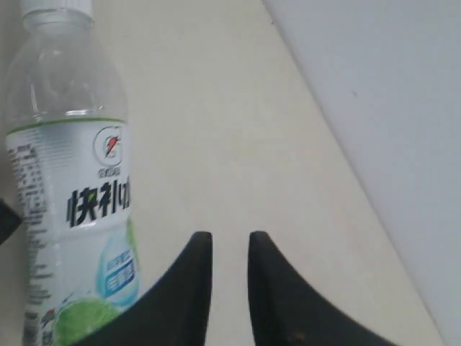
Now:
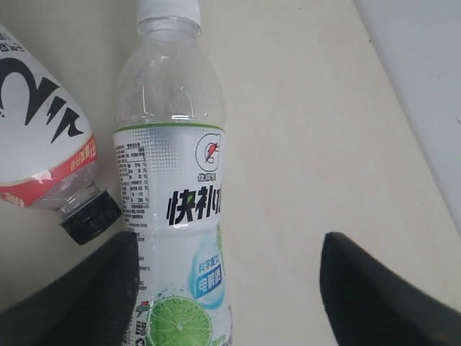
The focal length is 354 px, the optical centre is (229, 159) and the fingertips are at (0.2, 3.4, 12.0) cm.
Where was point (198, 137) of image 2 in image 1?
[95, 131]
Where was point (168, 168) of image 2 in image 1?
[64, 167]
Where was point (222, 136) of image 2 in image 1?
[124, 128]
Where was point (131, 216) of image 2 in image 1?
[30, 223]
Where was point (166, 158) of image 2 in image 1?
[61, 157]
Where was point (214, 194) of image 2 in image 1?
[119, 188]
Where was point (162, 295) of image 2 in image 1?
[68, 300]
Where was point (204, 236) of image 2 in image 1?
[110, 233]
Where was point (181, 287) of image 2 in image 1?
[89, 290]
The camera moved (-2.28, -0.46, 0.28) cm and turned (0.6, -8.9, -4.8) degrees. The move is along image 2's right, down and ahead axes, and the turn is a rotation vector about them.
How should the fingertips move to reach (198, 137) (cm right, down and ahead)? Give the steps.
Same point in image 1: (95, 131)
Lens distortion: small
With the camera's turn undone = (95, 131) rotated by (-0.6, 8.9, 4.8) degrees = (157, 128)
Shift in x = 157 − 198 = -41 px
Pixels from centre = 157 − 229 = -72 px
Depth = (focal length × move right − pixels from centre × move ahead) / shift = (354 × (-2.28) − (-72) × 0.28) / (-41) = (-807.12 − (-20.16)) / (-41) = -786.96 / (-41) = 19.2 cm
Right of the camera = (x − centre x) × depth / focal length = (198 − 229) × 19.2 / 354 = -1.7 cm
Down from the camera = (y − centre y) × depth / focal length = (137 − 159) × 19.2 / 354 = -1.2 cm
Offset = (right, down, depth) − fingertips = (-1.7, -1.2, 19.2) − (0.2, 3.4, 12.0) = (-1.9, -4.6, 7.2) cm
Would the fingertips close on that exact spot? no
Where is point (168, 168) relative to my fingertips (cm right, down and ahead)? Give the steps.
Same point in image 1: (64, 167)
Lens distortion: small
With the camera's turn undone = (64, 167) rotated by (-0.6, 8.9, 4.8) degrees = (127, 159)
Shift in x = 127 − 168 = -41 px
Pixels from centre = 127 − 229 = -102 px
Depth = (focal length × move right − pixels from centre × move ahead) / shift = (354 × (-2.28) − (-102) × 0.28) / (-41) = (-807.12 − (-28.56)) / (-41) = -778.56 / (-41) = 19.0 cm
Right of the camera = (x − centre x) × depth / focal length = (168 − 229) × 19.0 / 354 = -3.3 cm
Down from the camera = (y − centre y) × depth / focal length = (168 − 159) × 19.0 / 354 = 0.5 cm
Offset = (right, down, depth) − fingertips = (-3.3, 0.5, 19.0) − (0.2, 3.4, 12.0) = (-3.5, -2.9, 7.0) cm
Would the fingertips close on that exact spot? no
